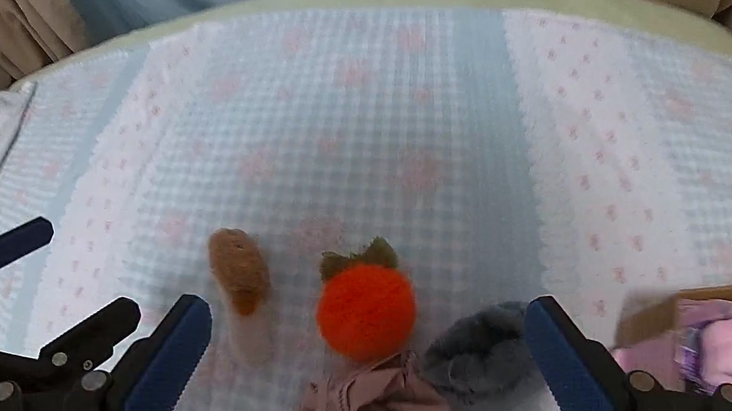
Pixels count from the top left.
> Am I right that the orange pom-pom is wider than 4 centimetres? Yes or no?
Yes.
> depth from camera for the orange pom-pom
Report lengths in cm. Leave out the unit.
24.6
